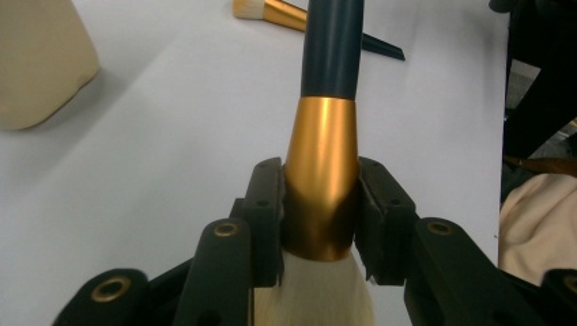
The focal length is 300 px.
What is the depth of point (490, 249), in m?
0.204
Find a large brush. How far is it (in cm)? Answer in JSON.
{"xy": [321, 296], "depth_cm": 7.3}
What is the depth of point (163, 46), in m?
0.249
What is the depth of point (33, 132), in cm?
19.3
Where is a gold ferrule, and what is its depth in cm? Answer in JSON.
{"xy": [321, 166], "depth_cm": 7.4}
